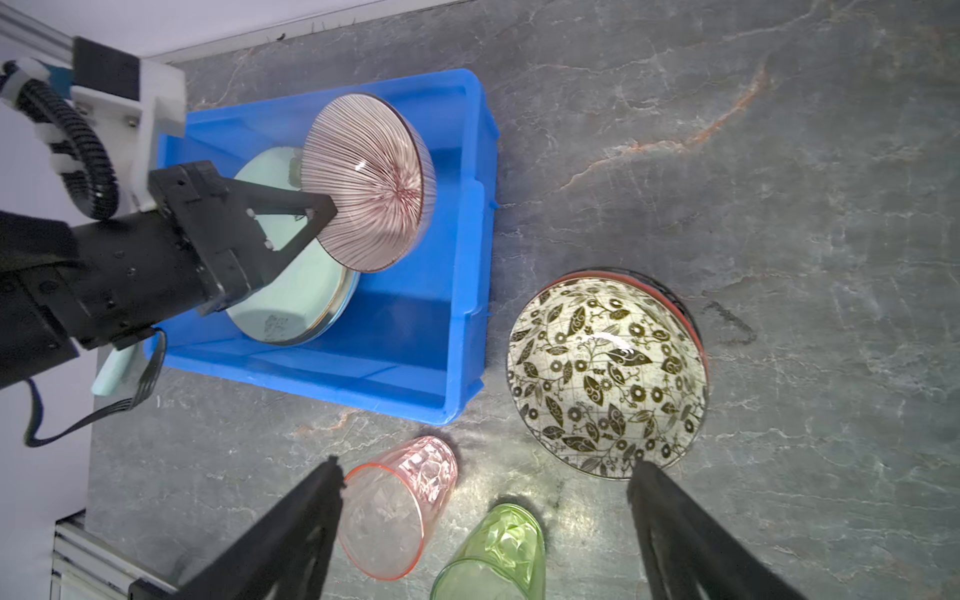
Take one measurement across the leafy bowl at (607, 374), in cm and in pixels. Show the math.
Actual size ≈ 12.0 cm
Edge pixels: (512, 397), (703, 349)
Apparent size = sqrt((703 - 512)^2 + (397 - 349)^2) = 197 px
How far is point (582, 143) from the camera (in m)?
0.314
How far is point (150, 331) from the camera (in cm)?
18.7
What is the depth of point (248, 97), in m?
0.459
